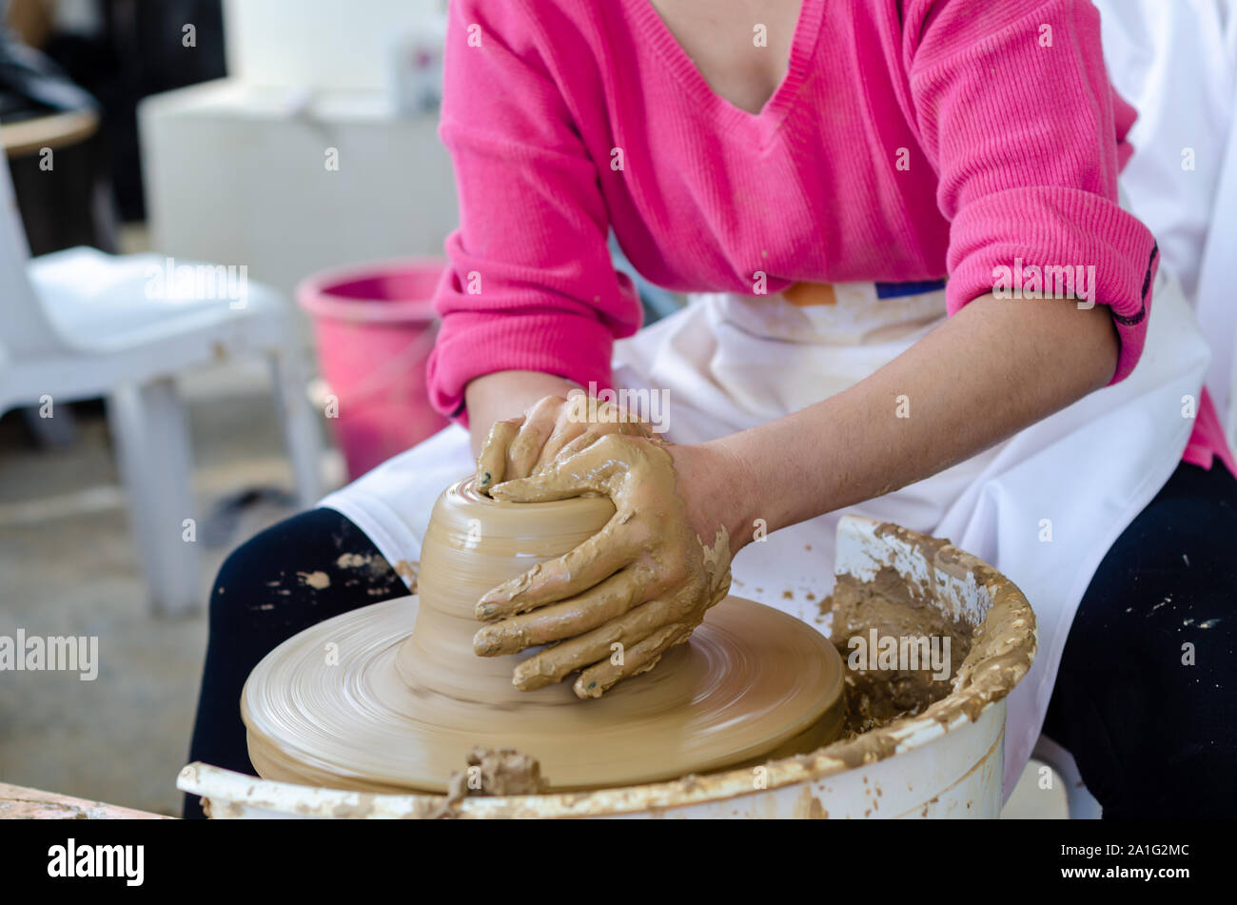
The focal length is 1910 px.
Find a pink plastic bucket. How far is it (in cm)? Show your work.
Position in the image: (376, 355)
Endpoints: (374, 264), (379, 462)
Apparent size = √((379 − 374)² + (462 − 264)²) = 198 px
Actual size ≈ 24.4 cm
Depth = focal length × actual size / apparent size = 1910 × 24.4 / 198 = 235.4 cm
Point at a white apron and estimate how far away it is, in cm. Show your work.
Position in the image: (965, 504)
Endpoints: (328, 499), (1169, 474)
Apparent size = √((1169 − 328)² + (499 − 474)²) = 841 px
Actual size ≈ 53.4 cm
Depth = focal length × actual size / apparent size = 1910 × 53.4 / 841 = 121.3 cm
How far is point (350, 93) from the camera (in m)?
2.97
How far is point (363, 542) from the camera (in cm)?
118.2
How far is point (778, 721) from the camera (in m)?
0.97
